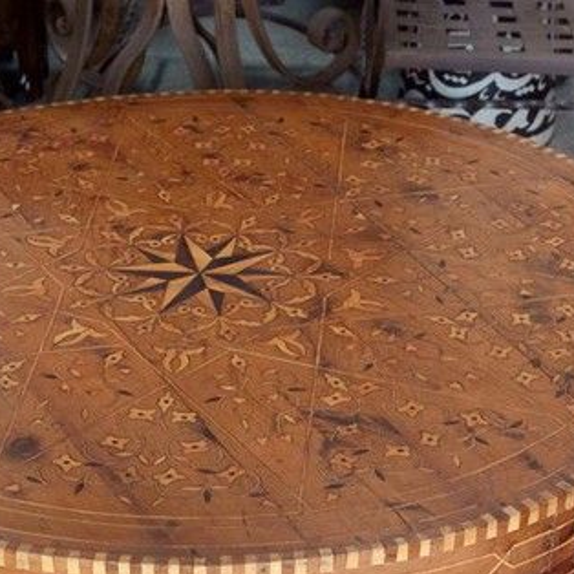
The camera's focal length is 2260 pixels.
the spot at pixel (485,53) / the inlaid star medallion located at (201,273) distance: 0.97 meters
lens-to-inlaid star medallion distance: 2.28 meters
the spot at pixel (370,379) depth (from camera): 2.11 meters
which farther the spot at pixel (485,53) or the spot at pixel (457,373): The spot at pixel (485,53)
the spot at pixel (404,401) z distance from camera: 2.08 meters
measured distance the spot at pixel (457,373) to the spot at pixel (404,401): 0.07 meters
